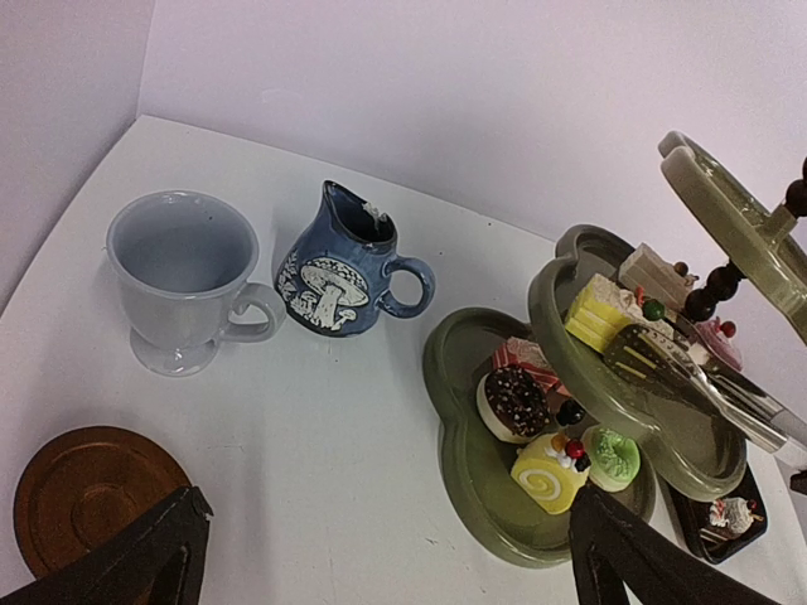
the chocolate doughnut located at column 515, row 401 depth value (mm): 333
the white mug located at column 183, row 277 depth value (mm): 262
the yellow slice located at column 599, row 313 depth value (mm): 228
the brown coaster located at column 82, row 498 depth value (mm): 174
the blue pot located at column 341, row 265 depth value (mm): 306
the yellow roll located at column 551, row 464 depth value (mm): 289
